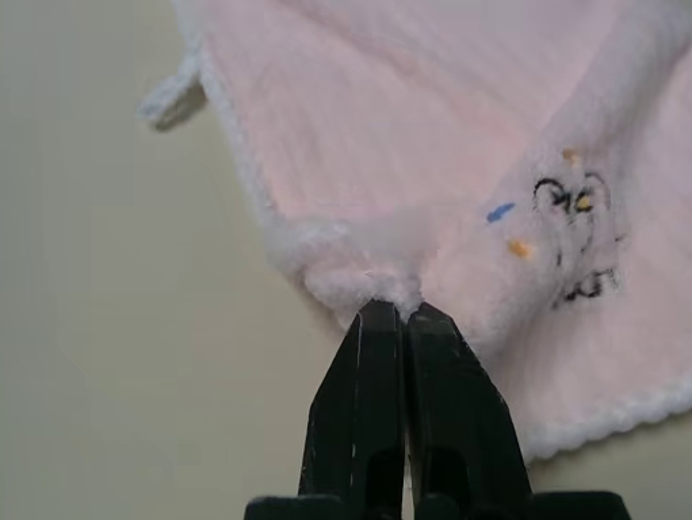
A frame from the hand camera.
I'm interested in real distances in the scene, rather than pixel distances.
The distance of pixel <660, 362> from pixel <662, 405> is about 0.5 in.
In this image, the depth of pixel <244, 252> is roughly 7.9 in.
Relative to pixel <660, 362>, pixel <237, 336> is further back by 1.2 in.
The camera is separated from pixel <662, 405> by 5.9 in.
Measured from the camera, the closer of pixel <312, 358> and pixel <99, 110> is pixel <312, 358>.
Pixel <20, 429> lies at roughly 6.6 in from the camera.
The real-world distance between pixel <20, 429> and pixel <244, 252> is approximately 3.7 in.
